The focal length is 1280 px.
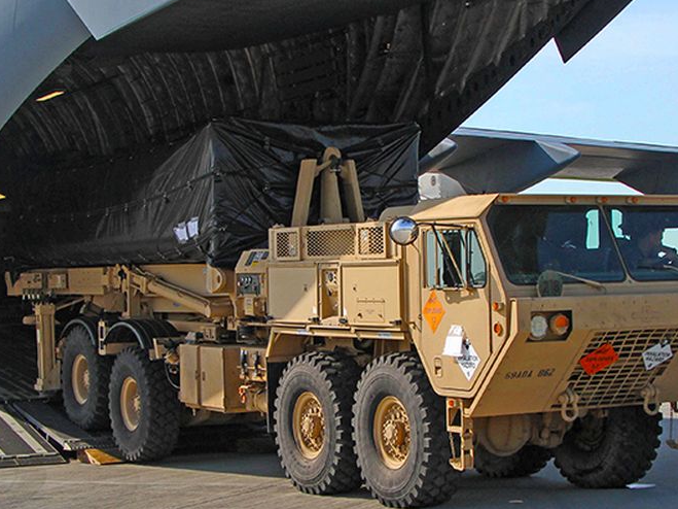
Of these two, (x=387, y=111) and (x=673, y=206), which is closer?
(x=673, y=206)

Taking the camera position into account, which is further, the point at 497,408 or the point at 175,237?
the point at 175,237

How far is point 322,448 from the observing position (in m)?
9.61

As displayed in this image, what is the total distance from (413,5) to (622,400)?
4297 millimetres

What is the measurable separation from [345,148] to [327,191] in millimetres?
503

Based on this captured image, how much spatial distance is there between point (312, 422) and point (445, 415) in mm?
1549

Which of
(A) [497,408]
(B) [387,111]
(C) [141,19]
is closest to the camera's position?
(A) [497,408]

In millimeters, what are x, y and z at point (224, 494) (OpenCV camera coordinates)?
(-886, 1859, 9947)

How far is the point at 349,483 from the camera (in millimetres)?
9452

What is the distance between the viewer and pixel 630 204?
903cm

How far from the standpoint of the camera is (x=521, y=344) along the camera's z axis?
26.2 feet

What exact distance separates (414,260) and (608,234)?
1369 millimetres

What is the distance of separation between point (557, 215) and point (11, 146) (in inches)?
298

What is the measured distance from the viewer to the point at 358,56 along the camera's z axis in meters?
12.0

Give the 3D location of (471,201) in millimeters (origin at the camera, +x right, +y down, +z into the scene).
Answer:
(902, -359, 8675)

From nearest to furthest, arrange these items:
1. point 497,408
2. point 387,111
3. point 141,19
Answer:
1. point 497,408
2. point 141,19
3. point 387,111

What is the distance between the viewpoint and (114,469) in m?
11.8

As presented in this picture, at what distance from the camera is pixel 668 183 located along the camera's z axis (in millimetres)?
22166

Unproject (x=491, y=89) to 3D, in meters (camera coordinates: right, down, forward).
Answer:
(1.45, -1.57, 12.19)

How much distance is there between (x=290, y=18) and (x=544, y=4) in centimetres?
225

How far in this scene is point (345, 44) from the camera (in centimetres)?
1187

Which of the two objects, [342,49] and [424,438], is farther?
[342,49]

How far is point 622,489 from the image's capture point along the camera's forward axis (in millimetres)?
9534
